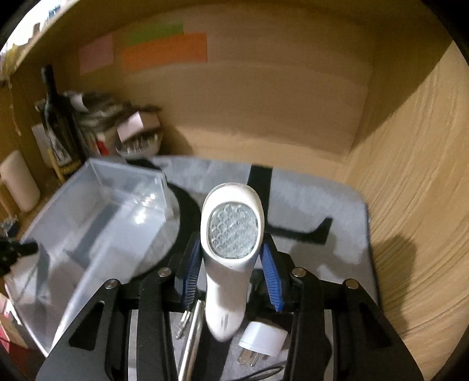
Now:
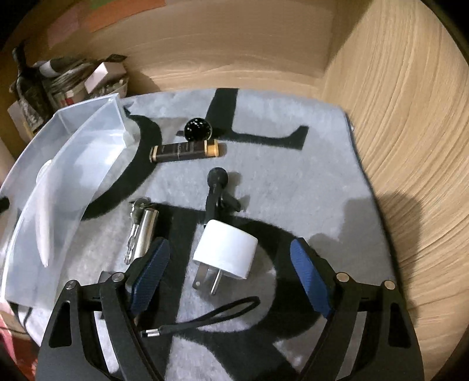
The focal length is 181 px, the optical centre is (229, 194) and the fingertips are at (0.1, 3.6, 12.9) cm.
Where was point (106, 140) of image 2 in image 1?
[146, 210]
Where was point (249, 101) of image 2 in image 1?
[283, 186]
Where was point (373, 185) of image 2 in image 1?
[379, 276]
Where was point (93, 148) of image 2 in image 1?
[131, 215]
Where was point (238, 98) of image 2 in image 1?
[272, 181]
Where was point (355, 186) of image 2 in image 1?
[364, 277]
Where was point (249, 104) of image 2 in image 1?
[283, 189]
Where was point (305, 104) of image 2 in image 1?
[333, 194]
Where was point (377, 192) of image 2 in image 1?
[380, 281]
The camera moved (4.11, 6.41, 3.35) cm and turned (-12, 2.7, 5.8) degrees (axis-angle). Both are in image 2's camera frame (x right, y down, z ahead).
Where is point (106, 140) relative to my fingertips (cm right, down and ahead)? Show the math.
In image 1: (146, 210)
Lens distortion: too large to triangulate
Depth ~ 21.8 cm
Right of the camera ~ -18.5 cm
Down from the camera ~ -8.1 cm
Offset = (right, down, depth) - fingertips = (-18.5, -8.1, 21.8) - (0.1, 3.6, 12.9) = (-18.6, -11.7, 8.9) cm
Would the fingertips close on that exact spot? no
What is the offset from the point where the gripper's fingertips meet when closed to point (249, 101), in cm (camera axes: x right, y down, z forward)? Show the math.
In image 1: (283, 186)
Lens distortion: too large to triangulate
Depth ~ 26.4 cm
Right of the camera ~ 3.3 cm
Down from the camera ~ -14.9 cm
Offset = (right, down, depth) - fingertips = (3.3, -14.9, 26.4) - (0.1, 3.6, 12.9) = (3.2, -18.5, 13.5) cm
Would the fingertips close on that exact spot? no
